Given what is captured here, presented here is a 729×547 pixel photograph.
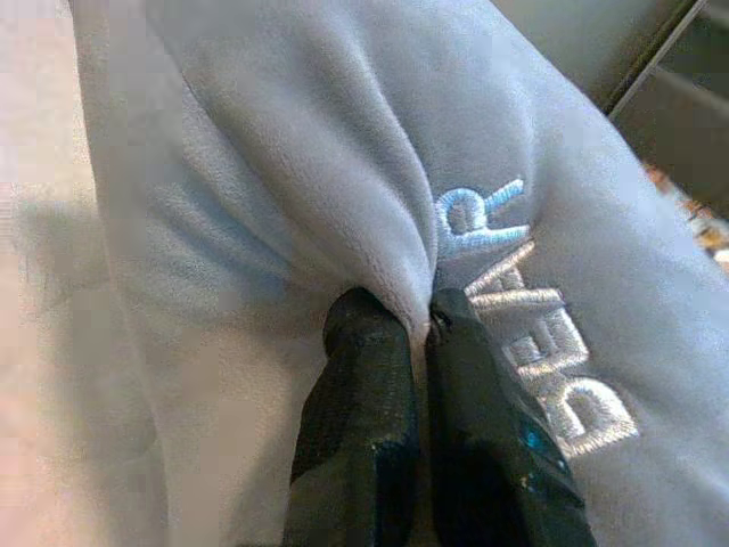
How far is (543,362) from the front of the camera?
9.8cm

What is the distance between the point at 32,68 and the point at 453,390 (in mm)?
568

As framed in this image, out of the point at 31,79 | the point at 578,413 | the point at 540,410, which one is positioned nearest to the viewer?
the point at 540,410

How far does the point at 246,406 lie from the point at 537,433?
65mm

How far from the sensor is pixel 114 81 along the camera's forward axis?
4.47 inches

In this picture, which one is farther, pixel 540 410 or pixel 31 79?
pixel 31 79

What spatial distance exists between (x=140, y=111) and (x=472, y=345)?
90 mm

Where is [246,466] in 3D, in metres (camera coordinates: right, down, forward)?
(-0.025, 0.040, 0.098)

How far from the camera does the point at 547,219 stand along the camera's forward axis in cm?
11.1

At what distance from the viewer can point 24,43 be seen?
486 mm

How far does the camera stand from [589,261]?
10.5cm

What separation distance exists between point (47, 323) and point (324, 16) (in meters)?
0.278

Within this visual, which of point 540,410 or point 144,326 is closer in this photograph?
point 540,410

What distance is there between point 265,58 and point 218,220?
0.034m

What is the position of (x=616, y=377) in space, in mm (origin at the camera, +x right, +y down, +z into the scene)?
(49, 20, 93)

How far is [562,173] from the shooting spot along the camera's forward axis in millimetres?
113

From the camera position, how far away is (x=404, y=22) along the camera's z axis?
100 millimetres

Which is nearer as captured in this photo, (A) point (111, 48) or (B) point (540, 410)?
(B) point (540, 410)

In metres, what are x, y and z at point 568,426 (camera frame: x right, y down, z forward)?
(0.038, 0.028, 0.088)

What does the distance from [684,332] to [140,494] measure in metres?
0.251

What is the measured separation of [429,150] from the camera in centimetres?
10.2

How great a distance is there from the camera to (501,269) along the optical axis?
0.354 feet

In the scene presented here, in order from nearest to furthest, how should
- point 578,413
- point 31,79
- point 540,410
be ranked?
point 540,410, point 578,413, point 31,79
